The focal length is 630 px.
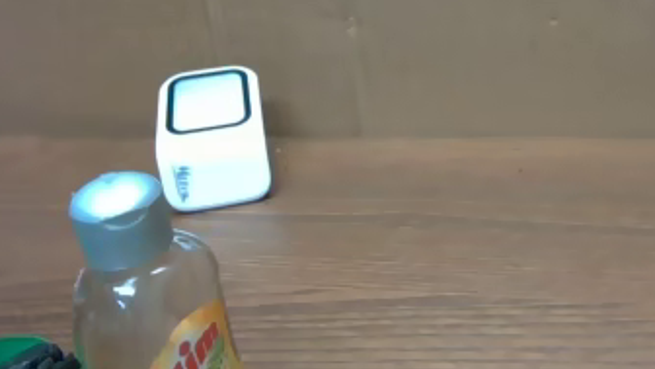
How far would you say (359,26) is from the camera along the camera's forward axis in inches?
24.02

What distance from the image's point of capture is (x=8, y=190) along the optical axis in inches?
25.77

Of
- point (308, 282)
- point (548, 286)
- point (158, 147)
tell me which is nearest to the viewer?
point (548, 286)

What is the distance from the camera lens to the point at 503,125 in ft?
2.01

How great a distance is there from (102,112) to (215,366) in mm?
562

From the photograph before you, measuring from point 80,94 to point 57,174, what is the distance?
0.401ft

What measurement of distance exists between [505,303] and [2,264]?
0.39 metres

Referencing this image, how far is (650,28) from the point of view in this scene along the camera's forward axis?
20.66 inches

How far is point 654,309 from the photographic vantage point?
1.204 feet

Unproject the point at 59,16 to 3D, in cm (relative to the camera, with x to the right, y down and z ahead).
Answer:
(-28.6, -18.2, 71.2)

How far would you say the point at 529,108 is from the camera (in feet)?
1.95

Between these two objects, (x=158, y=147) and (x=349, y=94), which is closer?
(x=158, y=147)

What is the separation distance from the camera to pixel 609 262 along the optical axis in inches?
16.29

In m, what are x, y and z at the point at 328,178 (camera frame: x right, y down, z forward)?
(0.003, -0.006, 0.584)

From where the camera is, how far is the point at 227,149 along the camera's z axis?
54.0 cm

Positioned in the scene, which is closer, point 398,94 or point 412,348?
point 412,348

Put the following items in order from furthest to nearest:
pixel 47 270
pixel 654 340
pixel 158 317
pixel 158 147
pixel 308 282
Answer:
pixel 158 147, pixel 47 270, pixel 308 282, pixel 654 340, pixel 158 317

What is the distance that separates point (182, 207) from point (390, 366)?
0.26 meters

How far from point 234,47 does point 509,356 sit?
43.8 centimetres

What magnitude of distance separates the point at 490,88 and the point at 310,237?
0.24 metres

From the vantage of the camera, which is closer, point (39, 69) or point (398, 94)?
point (398, 94)

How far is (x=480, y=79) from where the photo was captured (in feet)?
1.96

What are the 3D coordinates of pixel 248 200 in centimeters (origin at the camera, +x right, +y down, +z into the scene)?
(-6.6, 1.3, 56.0)
